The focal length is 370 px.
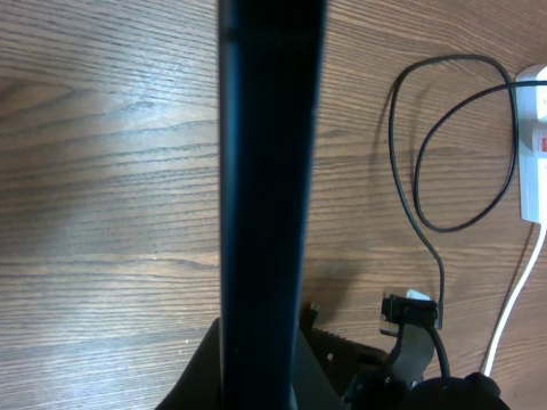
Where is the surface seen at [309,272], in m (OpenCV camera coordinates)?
(0.035, 0.068, 0.379)

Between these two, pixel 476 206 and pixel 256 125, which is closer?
pixel 256 125

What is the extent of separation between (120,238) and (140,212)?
26 millimetres

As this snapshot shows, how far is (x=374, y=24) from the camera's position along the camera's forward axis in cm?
35.3

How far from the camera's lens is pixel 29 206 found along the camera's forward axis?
0.24 m

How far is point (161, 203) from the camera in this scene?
28.9 centimetres

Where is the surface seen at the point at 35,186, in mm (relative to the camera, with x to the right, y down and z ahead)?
(-165, -13, 241)

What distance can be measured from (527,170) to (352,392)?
1.300 ft

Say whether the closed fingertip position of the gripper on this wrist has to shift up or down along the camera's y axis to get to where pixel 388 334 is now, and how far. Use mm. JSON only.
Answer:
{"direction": "down", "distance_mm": 73}

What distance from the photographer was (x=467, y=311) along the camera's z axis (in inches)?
21.22

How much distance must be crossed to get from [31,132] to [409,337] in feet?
1.04

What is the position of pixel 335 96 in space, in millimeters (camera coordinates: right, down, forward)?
(56, -101, 349)

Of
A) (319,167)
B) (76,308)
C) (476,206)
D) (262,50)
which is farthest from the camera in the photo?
(476,206)

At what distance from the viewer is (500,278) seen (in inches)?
22.06

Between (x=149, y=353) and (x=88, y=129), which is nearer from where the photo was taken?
(x=88, y=129)

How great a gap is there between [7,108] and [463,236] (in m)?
0.50

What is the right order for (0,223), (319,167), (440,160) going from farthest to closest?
(440,160) → (319,167) → (0,223)

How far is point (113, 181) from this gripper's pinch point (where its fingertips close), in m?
0.21

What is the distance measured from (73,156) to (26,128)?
3.4cm

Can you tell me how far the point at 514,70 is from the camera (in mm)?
470

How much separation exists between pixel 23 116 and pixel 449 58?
406 mm

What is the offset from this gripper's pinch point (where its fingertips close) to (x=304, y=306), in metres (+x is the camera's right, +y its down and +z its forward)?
(0.041, 0.071, 0.292)

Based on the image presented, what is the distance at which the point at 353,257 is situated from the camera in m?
0.41

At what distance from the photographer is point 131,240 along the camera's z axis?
0.28 m

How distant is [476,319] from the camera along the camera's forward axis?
1.821ft

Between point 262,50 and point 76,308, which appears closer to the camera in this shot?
point 262,50

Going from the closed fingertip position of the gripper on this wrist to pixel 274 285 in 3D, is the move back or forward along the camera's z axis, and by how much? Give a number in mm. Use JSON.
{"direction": "back", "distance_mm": 43}
